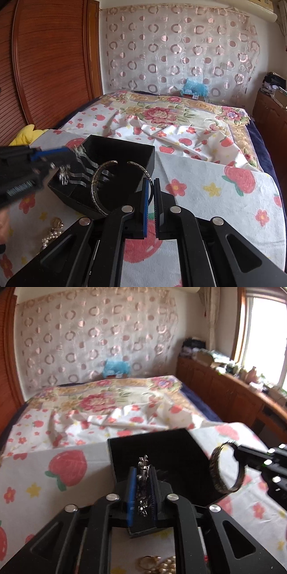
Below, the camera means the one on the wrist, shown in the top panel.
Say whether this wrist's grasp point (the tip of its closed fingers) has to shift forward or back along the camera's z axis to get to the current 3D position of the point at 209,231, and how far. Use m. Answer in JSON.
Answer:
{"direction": "back", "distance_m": 0.068}

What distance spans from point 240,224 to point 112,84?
7.779 feet

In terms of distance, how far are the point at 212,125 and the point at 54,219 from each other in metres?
1.02

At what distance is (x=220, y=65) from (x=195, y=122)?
1.21 m

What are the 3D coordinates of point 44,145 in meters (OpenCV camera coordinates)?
(-0.293, 0.003, 0.323)

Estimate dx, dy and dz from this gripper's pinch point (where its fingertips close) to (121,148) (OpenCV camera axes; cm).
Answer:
(-4.5, -3.2, 10.3)

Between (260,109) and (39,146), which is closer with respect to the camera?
(39,146)

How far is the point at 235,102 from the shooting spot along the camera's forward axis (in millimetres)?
1583

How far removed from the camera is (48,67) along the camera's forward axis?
68.3cm

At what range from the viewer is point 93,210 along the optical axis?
0.13 metres

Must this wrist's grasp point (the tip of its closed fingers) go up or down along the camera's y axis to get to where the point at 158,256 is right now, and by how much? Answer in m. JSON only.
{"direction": "down", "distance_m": 0.103}

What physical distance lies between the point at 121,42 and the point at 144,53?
0.41 meters

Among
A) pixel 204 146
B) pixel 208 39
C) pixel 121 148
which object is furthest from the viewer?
pixel 208 39

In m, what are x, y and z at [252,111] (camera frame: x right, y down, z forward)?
(1.649, -0.517, 1.547)

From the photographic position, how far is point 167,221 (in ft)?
0.23

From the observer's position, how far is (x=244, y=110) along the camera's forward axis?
99.3 cm

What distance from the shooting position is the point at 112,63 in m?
1.88

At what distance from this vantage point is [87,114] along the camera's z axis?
3.075 feet

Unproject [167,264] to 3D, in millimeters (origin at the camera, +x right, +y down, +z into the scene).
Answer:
(28, 152, 119)

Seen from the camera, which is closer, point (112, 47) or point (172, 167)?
point (172, 167)

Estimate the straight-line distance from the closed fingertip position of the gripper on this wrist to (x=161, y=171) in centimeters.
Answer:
12.0

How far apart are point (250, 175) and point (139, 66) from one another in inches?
79.78

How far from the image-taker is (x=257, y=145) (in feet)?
2.31

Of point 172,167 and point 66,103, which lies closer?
point 172,167

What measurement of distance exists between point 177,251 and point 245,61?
6.881 feet

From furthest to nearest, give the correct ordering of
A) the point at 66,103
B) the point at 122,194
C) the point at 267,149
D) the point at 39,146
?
1. the point at 267,149
2. the point at 66,103
3. the point at 39,146
4. the point at 122,194

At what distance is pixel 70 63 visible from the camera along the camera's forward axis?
86.8 centimetres
